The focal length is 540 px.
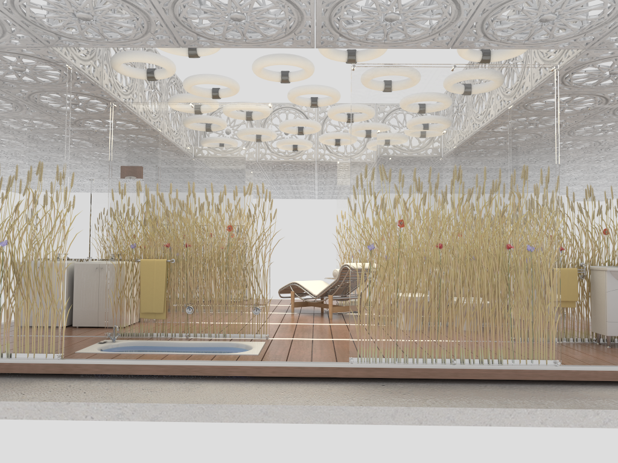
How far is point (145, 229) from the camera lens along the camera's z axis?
5.91 meters

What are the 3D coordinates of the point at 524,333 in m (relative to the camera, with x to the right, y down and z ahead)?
(1.83, 0.87, 4.56)

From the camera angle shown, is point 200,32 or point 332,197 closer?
point 200,32

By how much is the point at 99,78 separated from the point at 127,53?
1.72ft

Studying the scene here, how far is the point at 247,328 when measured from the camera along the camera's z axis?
585 centimetres

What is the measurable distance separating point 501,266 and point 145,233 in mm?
3709

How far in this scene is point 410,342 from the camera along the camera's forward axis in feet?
15.0

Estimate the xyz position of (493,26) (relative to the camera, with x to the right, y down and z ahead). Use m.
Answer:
(1.50, -1.66, 4.33)

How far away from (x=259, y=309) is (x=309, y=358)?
1.20m

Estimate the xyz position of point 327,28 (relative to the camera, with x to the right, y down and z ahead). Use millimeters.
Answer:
(151, -1669, 4399)

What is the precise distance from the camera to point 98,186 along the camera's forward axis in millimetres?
7176

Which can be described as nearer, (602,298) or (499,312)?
(499,312)

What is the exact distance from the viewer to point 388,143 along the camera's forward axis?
4648mm

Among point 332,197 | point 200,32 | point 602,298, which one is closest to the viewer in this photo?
point 200,32

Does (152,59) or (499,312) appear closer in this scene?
(499,312)

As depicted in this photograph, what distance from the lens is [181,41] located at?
4.69m

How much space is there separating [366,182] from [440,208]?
2.22 ft

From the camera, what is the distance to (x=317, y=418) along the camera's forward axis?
3894 mm

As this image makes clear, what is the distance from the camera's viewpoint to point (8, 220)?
467 centimetres

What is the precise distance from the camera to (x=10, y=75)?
15.5 feet

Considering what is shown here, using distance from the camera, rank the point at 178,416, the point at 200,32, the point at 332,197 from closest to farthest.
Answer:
the point at 178,416, the point at 200,32, the point at 332,197

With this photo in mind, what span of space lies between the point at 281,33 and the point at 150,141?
220 centimetres

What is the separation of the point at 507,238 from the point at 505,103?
3.84 feet
